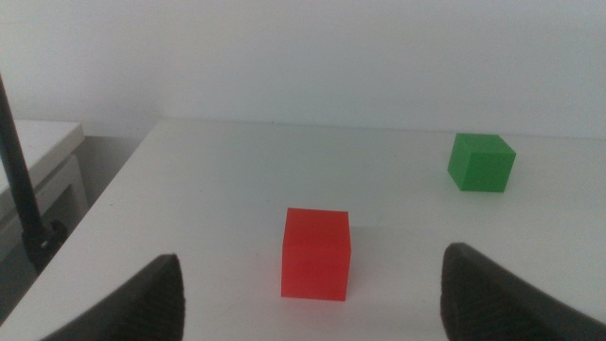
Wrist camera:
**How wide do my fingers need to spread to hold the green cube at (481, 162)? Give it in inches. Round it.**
approx. 3 inches

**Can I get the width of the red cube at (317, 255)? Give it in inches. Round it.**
approx. 2 inches

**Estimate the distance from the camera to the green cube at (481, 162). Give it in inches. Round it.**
approx. 19 inches

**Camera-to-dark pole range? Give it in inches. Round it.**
approx. 17 inches

